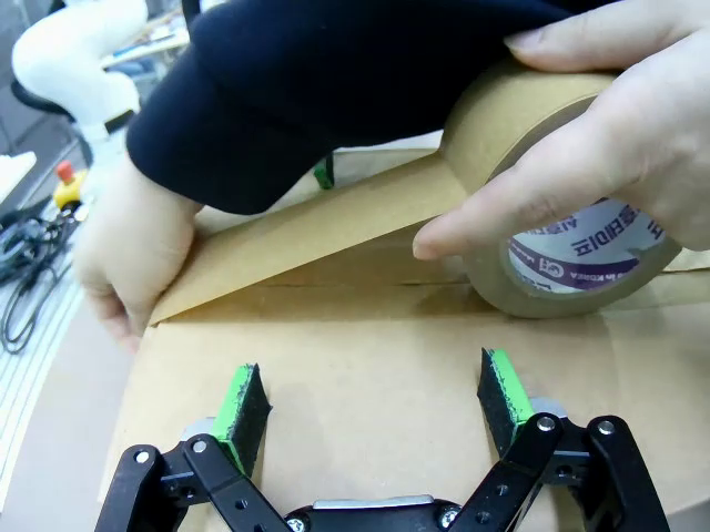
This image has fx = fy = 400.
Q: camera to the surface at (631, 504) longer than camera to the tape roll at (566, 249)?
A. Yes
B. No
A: B.
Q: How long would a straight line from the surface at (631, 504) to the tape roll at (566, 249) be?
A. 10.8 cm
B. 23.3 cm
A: A.
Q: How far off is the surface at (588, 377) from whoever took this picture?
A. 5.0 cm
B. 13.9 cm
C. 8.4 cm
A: B.
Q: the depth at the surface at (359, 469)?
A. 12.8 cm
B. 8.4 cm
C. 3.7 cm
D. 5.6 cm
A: A.
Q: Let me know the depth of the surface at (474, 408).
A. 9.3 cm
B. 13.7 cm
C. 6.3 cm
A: B.
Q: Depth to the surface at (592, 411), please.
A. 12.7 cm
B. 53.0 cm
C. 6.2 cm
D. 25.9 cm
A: A.
